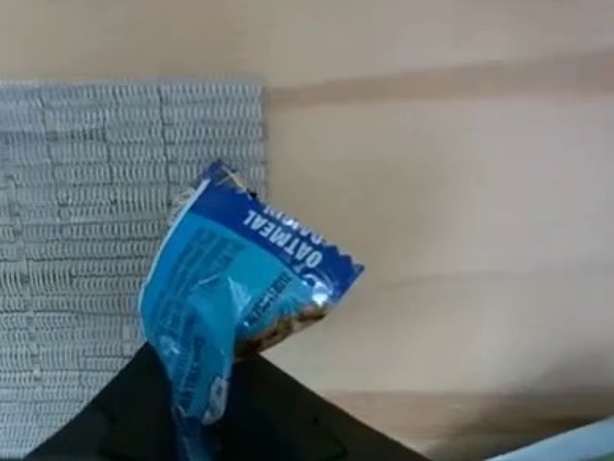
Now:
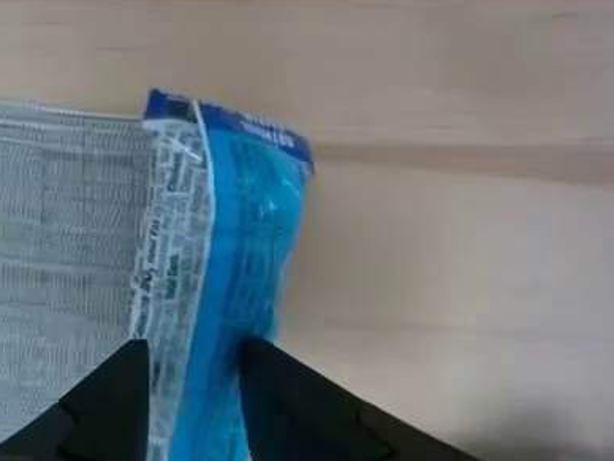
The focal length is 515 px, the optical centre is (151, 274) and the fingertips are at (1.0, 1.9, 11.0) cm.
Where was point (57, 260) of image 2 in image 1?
[36, 257]
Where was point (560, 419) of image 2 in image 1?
[612, 362]
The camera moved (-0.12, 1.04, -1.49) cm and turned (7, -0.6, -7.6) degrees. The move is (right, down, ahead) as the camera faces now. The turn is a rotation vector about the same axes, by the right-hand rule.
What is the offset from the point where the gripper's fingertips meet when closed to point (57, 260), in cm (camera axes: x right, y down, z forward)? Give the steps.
Match in image 1: (36, 257)
Lens distortion: small
With the camera's turn undone = (36, 257) rotated by (-7, 0.6, 7.6) degrees = (41, 305)
Disparity in y = 305 - 260 = 45 px
Pixels from centre = 305 - 274 = 31 px
Depth = (focal length * move down - pixels from centre * move ahead) / disparity = (515 * 1.04 - 31 * (-1.49)) / 45 = (535.6 - (-46.19)) / 45 = 581.79 / 45 = 12.9 cm
Right of the camera = (x - centre x) * depth / focal length = (57 - 151) * 12.9 / 515 = -2.4 cm
Down from the camera = (y - centre y) * depth / focal length = (260 - 274) * 12.9 / 515 = -0.4 cm
From the fingertips = (right, down, depth) - fingertips = (-2.4, -0.4, 12.9) - (1.0, 1.9, 11.0) = (-3.4, -2.3, 1.9) cm
Would closing now pinch that exact spot? no
